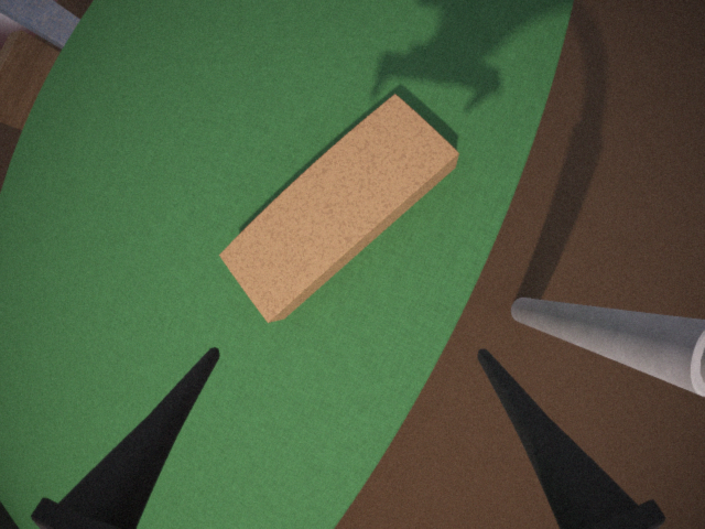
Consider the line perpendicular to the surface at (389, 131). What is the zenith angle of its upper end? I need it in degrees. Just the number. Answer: 0
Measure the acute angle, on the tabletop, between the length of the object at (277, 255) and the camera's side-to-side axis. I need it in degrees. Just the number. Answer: 40
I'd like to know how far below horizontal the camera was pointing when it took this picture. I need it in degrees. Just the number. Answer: 78
